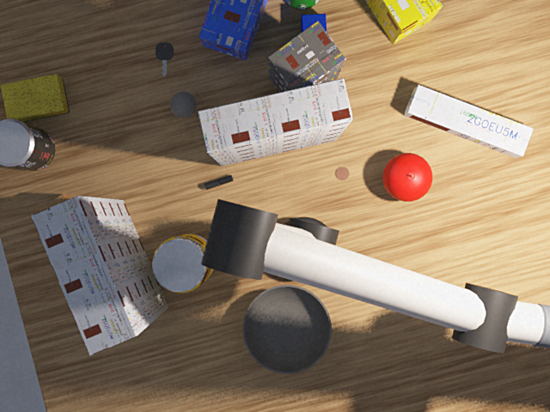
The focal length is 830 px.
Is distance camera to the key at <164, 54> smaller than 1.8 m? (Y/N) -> Y
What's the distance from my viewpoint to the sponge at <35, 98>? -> 1.24 m
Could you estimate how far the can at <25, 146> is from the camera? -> 1.15 m
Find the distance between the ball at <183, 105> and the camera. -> 1.23 m
